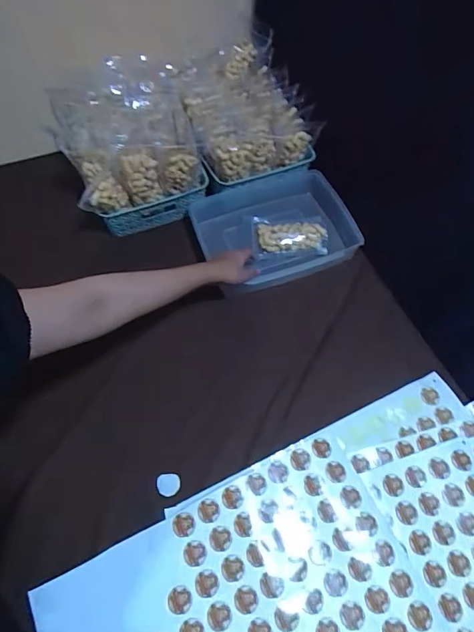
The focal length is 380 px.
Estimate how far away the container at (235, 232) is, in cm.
77.9
